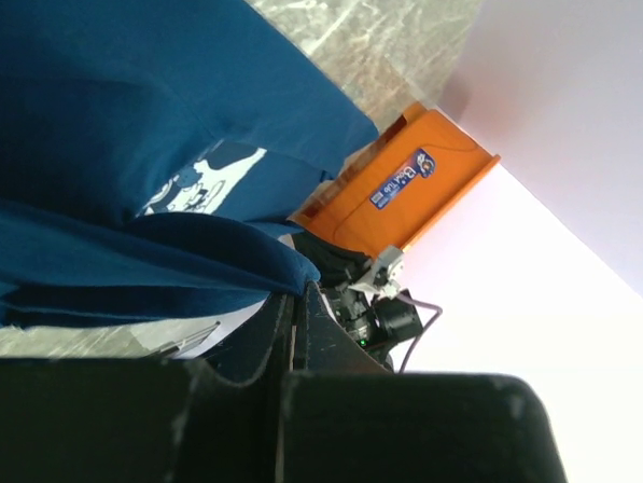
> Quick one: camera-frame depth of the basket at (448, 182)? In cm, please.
67.8 cm
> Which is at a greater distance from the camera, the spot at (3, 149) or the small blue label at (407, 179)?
the small blue label at (407, 179)
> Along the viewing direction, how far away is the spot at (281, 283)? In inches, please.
5.4 in
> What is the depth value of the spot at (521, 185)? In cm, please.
91.0 cm
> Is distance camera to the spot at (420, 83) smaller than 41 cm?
no
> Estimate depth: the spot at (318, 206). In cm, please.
73.2 cm
